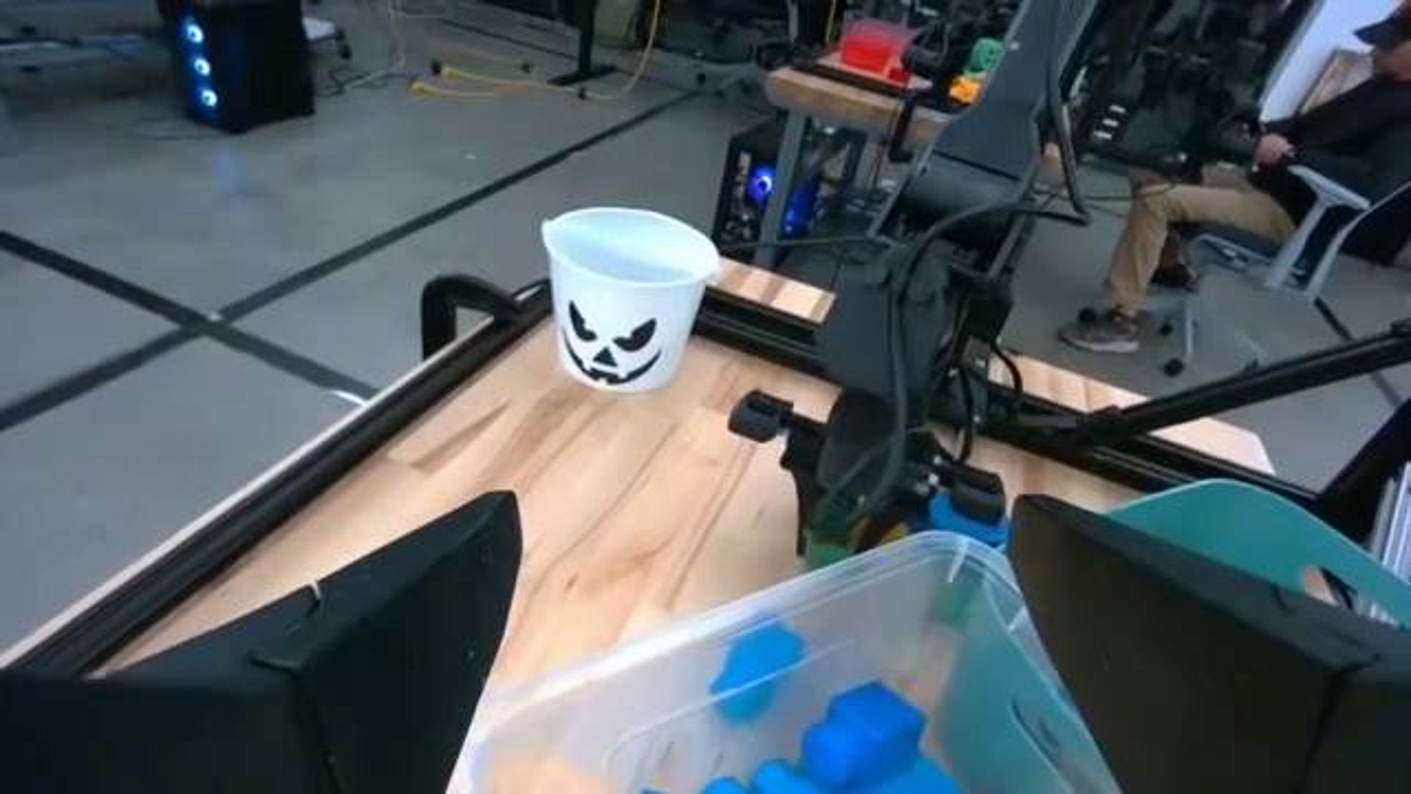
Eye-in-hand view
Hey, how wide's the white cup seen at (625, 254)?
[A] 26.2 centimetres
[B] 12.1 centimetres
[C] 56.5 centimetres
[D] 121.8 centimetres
[B] 12.1 centimetres
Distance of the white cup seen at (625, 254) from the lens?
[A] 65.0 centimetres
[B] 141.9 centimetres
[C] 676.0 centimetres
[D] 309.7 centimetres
[A] 65.0 centimetres
